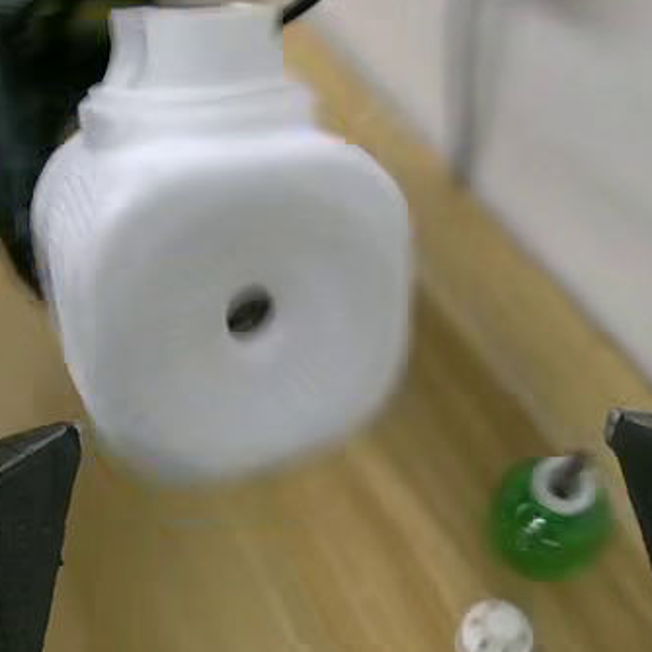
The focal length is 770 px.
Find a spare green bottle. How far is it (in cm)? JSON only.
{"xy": [551, 516], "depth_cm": 28.5}
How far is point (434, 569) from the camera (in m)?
0.313
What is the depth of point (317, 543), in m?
0.325
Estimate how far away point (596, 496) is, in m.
0.287
